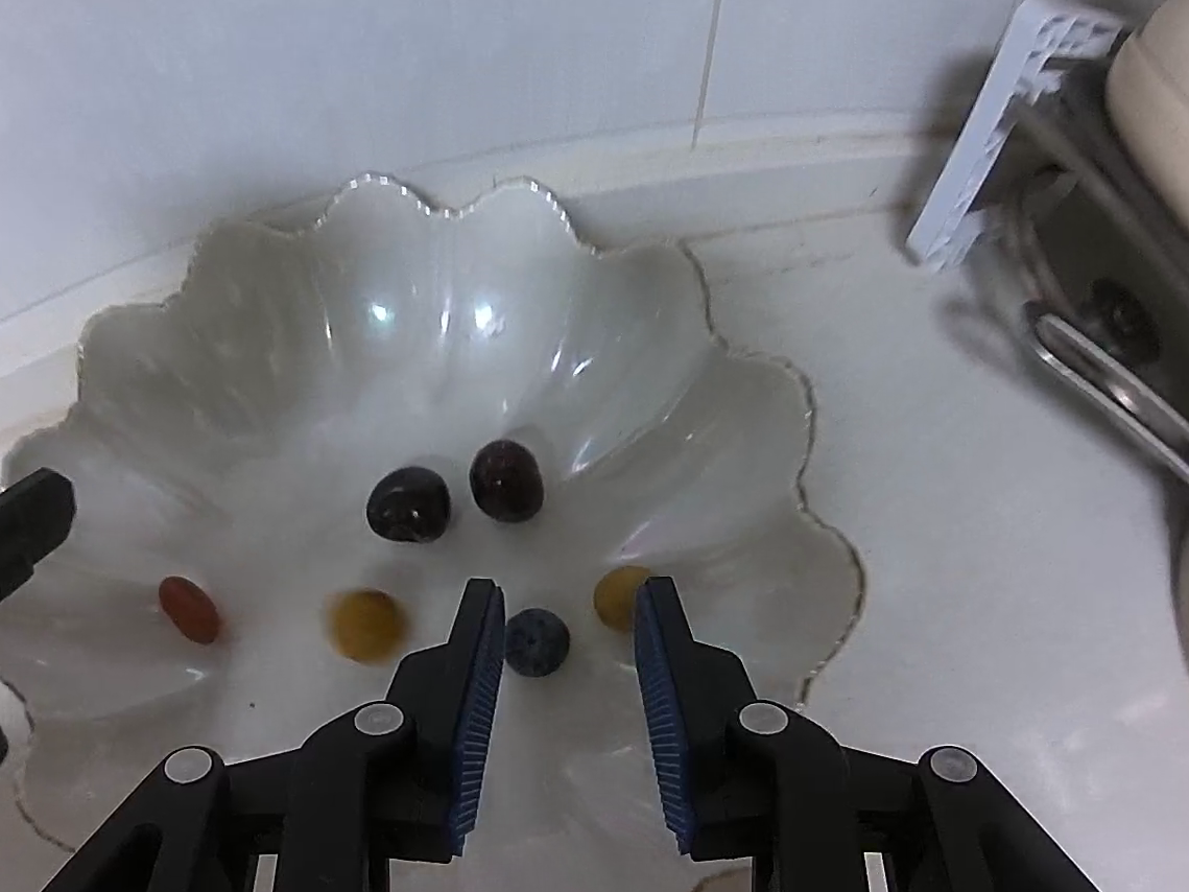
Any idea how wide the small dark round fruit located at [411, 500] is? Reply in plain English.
About 1.2 inches.
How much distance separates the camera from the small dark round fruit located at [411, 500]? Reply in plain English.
The small dark round fruit located at [411, 500] sits about 8.4 inches away.
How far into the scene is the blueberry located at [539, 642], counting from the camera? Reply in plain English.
Maybe 7.8 inches.
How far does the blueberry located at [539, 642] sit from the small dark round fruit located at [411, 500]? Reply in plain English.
Around 2.5 inches, point to point.
